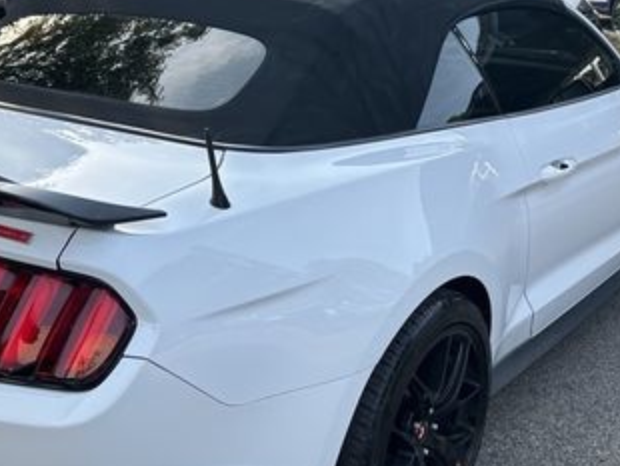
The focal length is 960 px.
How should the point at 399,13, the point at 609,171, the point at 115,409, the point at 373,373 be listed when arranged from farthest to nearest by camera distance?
the point at 609,171
the point at 399,13
the point at 373,373
the point at 115,409

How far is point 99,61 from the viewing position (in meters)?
2.92

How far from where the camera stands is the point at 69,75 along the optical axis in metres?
2.90

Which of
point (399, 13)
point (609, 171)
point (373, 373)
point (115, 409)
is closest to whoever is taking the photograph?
point (115, 409)

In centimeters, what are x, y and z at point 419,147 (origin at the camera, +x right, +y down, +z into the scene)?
(30, -24, 271)

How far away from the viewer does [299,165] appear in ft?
7.86

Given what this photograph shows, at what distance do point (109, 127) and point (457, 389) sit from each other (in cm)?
124

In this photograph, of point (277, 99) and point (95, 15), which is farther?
point (95, 15)

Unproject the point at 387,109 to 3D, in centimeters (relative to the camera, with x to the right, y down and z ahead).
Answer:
(21, -35, 274)

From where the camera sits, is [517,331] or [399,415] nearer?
[399,415]

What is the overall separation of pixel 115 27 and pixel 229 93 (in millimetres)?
675

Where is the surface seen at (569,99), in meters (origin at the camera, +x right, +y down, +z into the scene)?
(0.94, -0.49, 3.66)

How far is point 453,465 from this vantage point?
9.31 ft

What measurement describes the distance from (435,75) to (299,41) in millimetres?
471

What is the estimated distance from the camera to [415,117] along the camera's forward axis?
2814mm

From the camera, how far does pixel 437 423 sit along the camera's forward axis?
2756 mm

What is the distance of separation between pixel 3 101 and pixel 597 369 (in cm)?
263

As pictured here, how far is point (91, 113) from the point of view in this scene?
267cm

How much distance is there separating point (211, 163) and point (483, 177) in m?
1.03

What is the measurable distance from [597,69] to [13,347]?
9.28 feet

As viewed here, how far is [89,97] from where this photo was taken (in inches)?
108

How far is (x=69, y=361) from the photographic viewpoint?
1855 mm
